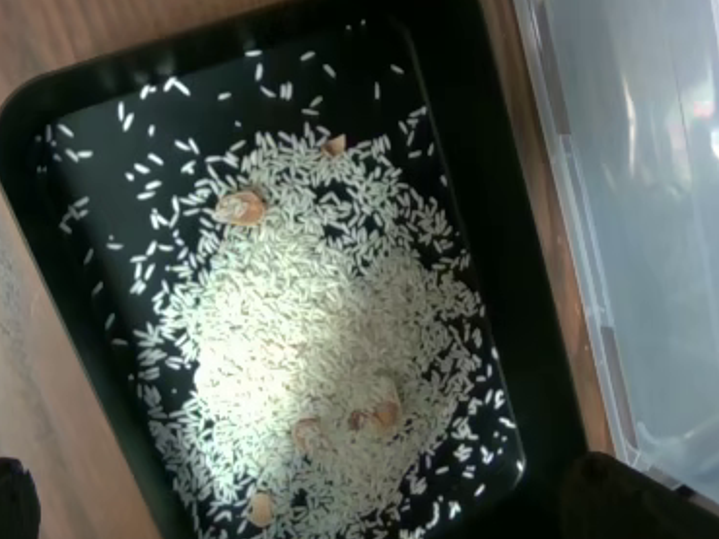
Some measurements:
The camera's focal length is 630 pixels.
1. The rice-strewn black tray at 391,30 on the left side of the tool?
No.
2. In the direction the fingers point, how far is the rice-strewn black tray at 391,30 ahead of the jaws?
22.4 centimetres.
